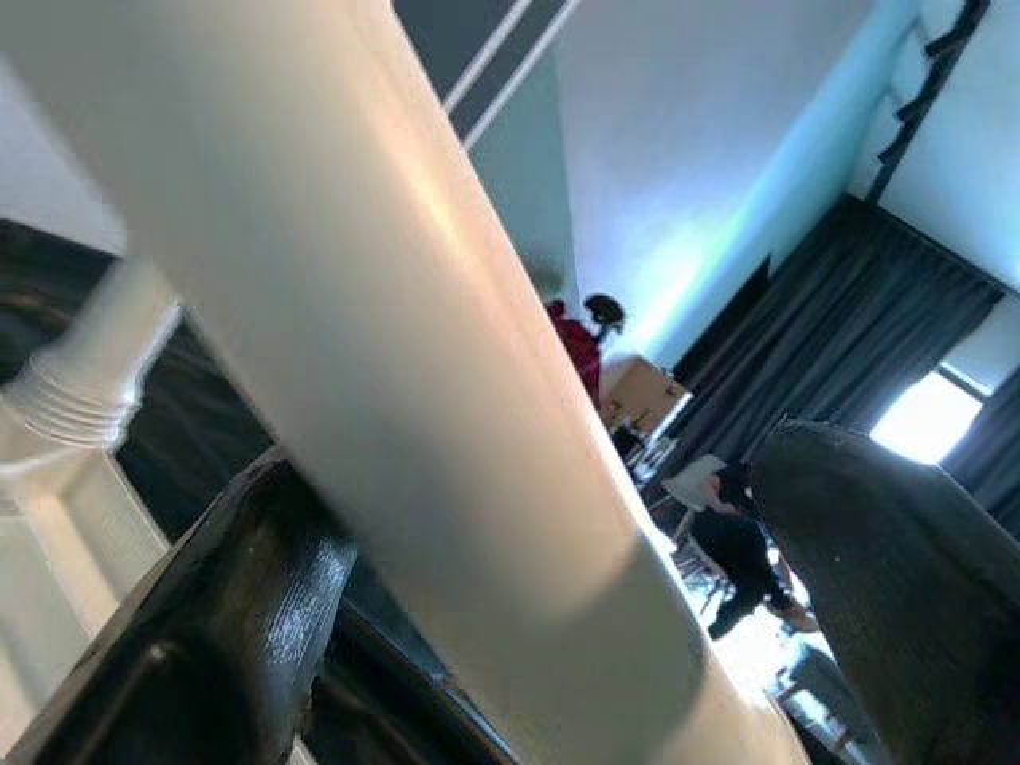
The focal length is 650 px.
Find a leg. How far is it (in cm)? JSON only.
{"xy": [367, 333], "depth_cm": 6.1}
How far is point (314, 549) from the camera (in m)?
0.073
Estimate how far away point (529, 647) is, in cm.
7.1
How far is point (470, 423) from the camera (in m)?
0.066
